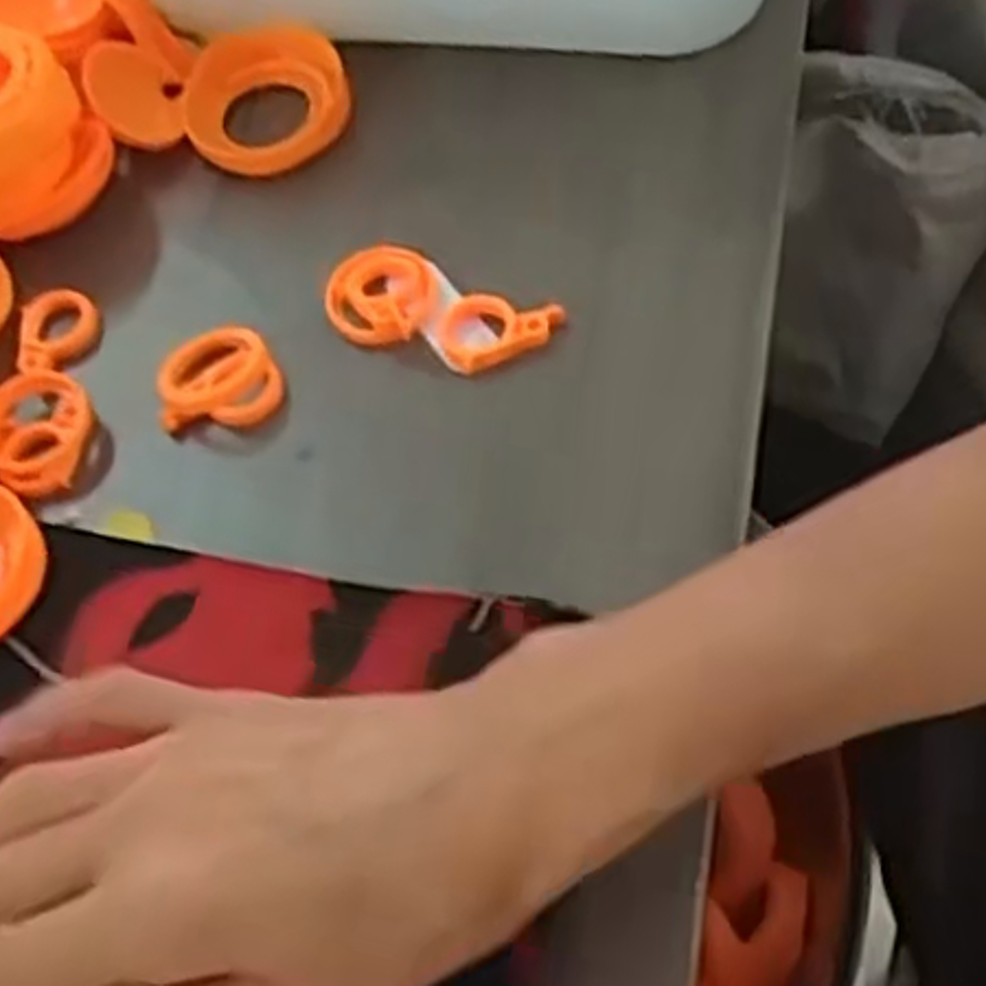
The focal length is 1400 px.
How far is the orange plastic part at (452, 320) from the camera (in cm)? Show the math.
Edge pixels: (333, 272), (548, 343)
Real size ≈ 7.1 cm
Apparent size = √((548 - 333)² + (343 - 272)²) = 226 px
Distance from the camera = focal length · real size / apparent size = 1400 · 7.1 / 226 = 44.0 cm
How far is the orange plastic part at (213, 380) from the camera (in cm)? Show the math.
Edge pixels: (155, 382), (286, 382)
Real size ≈ 4.0 cm
Apparent size = 286 - 155 = 131 px
Distance from the camera = focal length · real size / apparent size = 1400 · 4.0 / 131 = 42.7 cm
